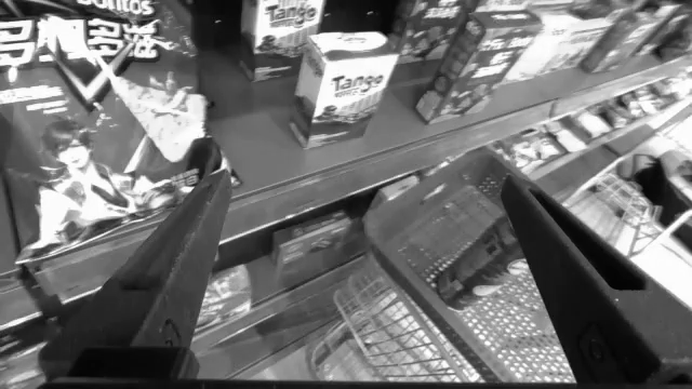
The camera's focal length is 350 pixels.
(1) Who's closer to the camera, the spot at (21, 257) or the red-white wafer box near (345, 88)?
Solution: spot at (21, 257)
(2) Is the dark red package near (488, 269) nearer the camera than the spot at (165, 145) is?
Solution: No.
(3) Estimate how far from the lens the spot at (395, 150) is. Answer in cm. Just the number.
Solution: 48.7
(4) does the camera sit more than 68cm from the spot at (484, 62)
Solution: No.
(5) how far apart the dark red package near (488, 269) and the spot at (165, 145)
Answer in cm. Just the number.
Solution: 37.0
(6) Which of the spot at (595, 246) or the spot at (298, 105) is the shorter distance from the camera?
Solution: spot at (595, 246)
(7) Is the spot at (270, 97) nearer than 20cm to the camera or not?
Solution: No.
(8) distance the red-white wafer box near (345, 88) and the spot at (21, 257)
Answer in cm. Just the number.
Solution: 33.1
